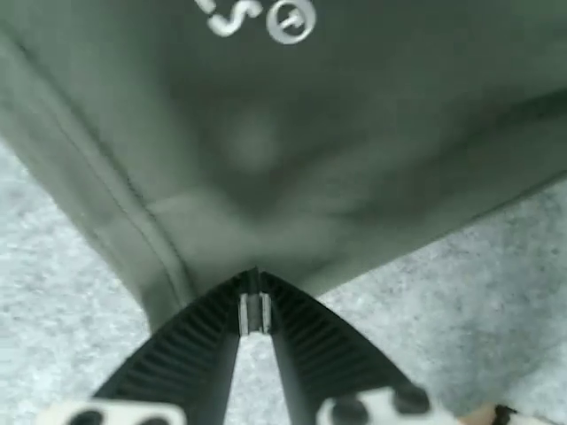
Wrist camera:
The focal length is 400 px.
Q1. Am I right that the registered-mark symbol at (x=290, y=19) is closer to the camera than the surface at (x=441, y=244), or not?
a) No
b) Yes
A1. b

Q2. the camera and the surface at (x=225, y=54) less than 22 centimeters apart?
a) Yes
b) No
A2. a

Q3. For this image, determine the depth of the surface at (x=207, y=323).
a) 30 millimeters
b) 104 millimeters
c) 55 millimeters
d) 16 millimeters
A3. b

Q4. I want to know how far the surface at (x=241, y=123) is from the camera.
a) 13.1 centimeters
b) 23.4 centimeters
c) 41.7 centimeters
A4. a

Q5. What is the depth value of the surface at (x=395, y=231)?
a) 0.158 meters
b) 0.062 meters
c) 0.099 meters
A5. a

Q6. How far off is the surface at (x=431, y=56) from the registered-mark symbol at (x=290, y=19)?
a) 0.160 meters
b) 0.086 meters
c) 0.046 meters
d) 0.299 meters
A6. c

